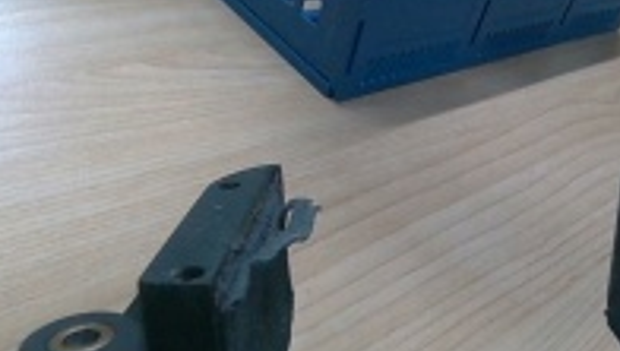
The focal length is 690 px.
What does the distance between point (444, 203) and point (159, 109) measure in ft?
0.382

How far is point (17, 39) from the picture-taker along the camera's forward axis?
0.963 feet

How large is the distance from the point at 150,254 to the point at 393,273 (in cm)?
8.0

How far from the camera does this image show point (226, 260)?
82 mm

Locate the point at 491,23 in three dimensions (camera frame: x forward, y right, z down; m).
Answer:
(0.343, 0.092, -0.076)

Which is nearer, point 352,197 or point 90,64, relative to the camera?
point 352,197

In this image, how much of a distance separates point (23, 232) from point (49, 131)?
4.9 centimetres

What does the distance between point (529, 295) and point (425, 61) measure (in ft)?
0.442

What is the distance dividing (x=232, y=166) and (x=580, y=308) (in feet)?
0.457

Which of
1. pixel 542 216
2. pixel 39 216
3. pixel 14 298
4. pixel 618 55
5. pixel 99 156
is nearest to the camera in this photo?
pixel 14 298

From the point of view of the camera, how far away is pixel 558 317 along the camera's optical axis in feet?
0.770

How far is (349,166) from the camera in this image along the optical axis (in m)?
0.276

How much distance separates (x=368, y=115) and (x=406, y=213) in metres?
0.061

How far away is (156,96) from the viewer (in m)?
0.285

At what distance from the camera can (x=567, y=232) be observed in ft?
0.892

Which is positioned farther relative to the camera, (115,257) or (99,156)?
(99,156)

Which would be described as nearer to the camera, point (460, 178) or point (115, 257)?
point (115, 257)

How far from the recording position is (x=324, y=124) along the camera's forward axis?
0.294 meters

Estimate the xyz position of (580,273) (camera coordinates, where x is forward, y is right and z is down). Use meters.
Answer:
(0.254, 0.105, 0.038)

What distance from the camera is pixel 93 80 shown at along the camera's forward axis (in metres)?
0.283

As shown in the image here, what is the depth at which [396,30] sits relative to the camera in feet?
0.989

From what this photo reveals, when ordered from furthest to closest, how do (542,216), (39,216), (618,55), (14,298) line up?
(618,55), (542,216), (39,216), (14,298)

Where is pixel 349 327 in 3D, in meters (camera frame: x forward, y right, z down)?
(0.215, 0.013, 0.048)
